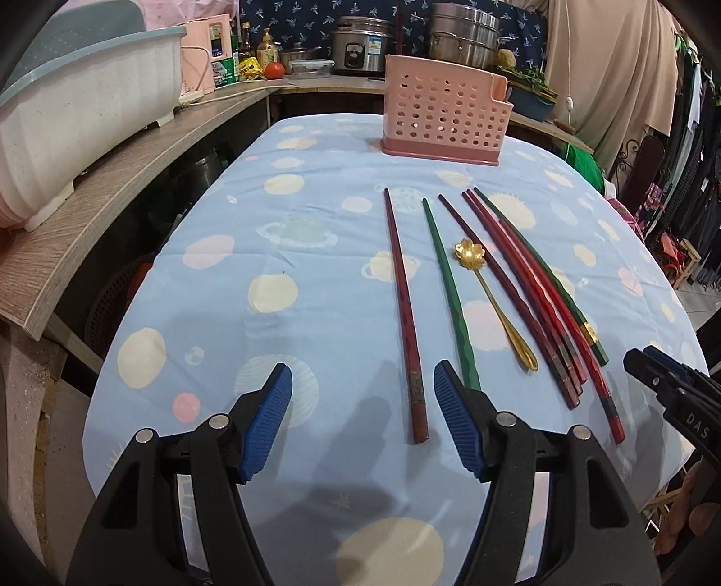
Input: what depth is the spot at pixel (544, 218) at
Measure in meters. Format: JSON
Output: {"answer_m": 0.273}
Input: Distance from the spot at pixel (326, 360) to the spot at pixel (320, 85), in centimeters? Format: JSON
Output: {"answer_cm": 77.4}
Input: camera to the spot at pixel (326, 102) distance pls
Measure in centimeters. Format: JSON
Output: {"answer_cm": 70.0}
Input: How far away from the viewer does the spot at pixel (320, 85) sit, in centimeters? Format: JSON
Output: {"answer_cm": 61.3}
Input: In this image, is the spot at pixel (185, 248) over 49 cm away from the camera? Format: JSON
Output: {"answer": false}
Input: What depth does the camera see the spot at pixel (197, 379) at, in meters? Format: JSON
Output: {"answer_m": 0.141}
